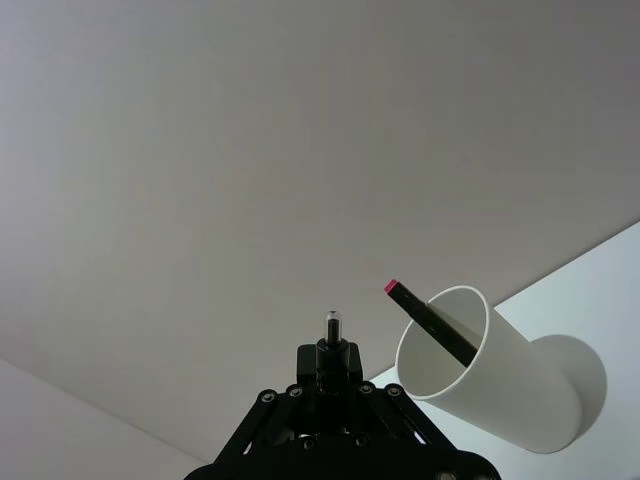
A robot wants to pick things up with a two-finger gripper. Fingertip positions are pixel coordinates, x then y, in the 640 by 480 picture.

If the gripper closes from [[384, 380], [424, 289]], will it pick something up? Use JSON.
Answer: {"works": true}

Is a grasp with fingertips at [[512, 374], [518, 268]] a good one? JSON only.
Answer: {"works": false, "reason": "finger_hits_object"}

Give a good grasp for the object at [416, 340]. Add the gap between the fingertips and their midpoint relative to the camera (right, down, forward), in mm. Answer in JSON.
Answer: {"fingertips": [[389, 392], [428, 288]], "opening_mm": 89, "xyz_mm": [72, 77, 310]}

